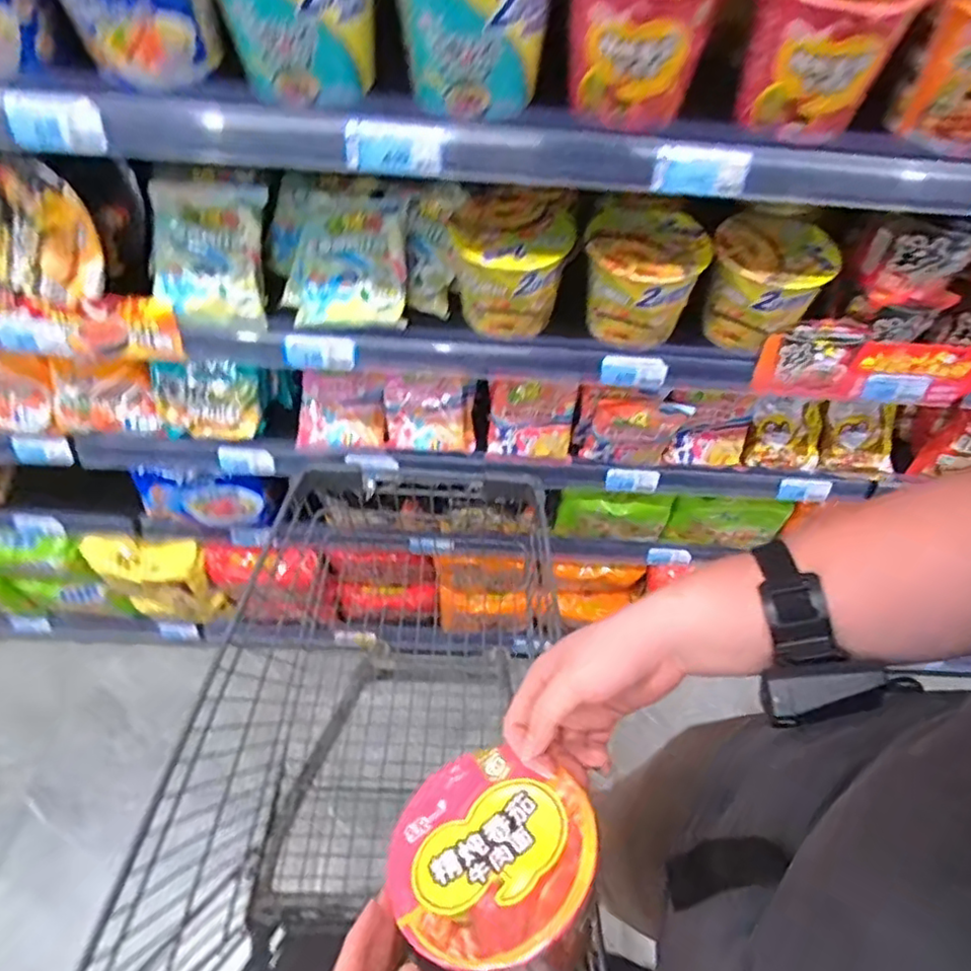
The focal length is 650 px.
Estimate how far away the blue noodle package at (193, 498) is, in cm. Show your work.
Endpoints: (137, 492), (274, 507)
Physical size ≈ 22.1 cm
Size in the image = √((274 - 137)² + (507 - 492)²) = 138 px
Distance = focal length · physical size / size in the image = 650 · 22.1 / 138 = 104.1 cm
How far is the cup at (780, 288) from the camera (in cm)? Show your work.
Endpoints: (753, 207), (753, 353)
Physical size ≈ 17.0 cm
Size in the image = 353 - 207 = 146 px
Distance = focal length · physical size / size in the image = 650 · 17.0 / 146 = 75.7 cm
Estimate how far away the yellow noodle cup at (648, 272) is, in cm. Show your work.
Endpoints: (646, 197), (646, 349)
Physical size ≈ 17.7 cm
Size in the image = 349 - 197 = 152 px
Distance = focal length · physical size / size in the image = 650 · 17.7 / 152 = 75.7 cm
